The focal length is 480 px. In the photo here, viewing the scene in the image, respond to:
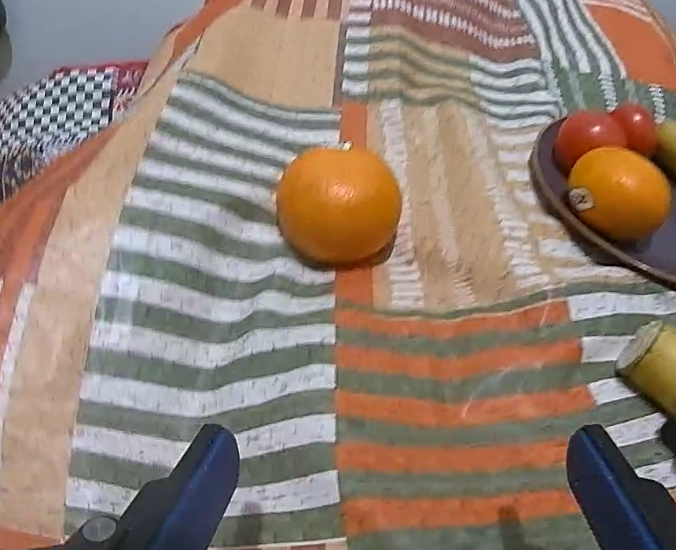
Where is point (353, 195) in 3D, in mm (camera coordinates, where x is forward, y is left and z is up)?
(237, -7, 39)

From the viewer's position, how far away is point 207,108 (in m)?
0.30

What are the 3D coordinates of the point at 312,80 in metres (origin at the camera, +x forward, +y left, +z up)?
(0.358, 0.023, 0.152)

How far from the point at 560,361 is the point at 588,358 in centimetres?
1.4

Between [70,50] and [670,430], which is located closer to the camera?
[670,430]

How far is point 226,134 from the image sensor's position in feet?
0.98

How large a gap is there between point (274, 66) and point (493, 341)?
0.27 meters

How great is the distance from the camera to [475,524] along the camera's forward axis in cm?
14.9

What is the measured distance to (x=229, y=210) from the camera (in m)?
0.26

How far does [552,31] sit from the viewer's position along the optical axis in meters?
0.45

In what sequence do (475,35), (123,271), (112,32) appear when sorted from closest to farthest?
(123,271), (475,35), (112,32)

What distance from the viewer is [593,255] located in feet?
0.83

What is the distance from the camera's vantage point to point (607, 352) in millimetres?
203

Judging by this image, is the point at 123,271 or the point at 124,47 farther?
the point at 124,47

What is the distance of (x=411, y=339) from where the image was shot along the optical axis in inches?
8.65

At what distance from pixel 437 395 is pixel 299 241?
4.14 inches

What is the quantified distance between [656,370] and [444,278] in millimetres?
118

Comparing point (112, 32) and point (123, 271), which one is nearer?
point (123, 271)

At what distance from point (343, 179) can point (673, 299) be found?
19.3cm

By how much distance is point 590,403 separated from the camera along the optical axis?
0.611 ft

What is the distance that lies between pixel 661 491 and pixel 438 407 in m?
0.12

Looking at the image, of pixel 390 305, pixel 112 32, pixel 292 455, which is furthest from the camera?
pixel 112 32

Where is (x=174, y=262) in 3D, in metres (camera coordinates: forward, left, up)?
(0.230, 0.081, 0.007)
